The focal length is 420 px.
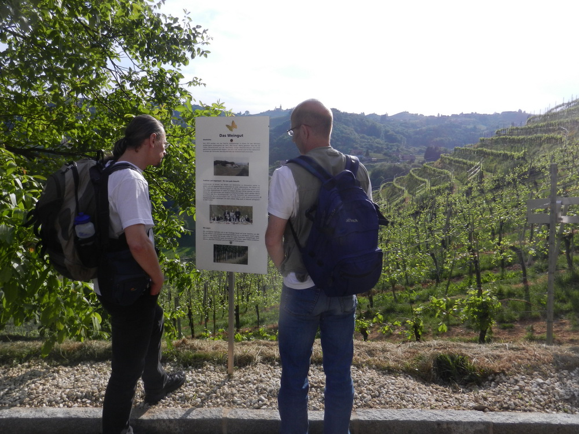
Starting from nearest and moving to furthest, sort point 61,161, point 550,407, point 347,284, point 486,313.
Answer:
point 347,284 → point 550,407 → point 61,161 → point 486,313

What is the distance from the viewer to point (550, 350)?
3838 millimetres

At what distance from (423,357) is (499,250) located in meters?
9.86

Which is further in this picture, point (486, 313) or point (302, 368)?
point (486, 313)

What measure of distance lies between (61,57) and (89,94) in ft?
2.57

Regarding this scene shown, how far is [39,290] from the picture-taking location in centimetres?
264

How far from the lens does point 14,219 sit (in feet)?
7.80

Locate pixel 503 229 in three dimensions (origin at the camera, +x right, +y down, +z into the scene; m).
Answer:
(7.42, 0.43, 14.73)

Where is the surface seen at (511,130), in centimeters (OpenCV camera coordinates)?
(1980, -772, 3788)

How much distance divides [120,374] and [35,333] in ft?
13.1

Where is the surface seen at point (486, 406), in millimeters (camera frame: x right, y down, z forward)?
(1368, 1319, 2955)

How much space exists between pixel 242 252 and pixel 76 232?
1301 millimetres

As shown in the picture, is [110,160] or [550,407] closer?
[110,160]

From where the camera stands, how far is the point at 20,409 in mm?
2918

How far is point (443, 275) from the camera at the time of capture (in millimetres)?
13945

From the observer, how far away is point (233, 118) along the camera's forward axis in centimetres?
310

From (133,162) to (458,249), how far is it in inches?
512

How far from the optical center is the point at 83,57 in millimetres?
4305

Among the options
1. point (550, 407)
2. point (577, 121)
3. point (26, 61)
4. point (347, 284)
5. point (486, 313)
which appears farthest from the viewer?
point (577, 121)

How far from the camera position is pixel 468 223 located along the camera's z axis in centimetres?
1238

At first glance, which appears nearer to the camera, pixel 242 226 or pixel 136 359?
pixel 136 359

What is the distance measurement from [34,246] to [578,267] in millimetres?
11305

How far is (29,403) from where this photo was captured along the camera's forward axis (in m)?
3.04
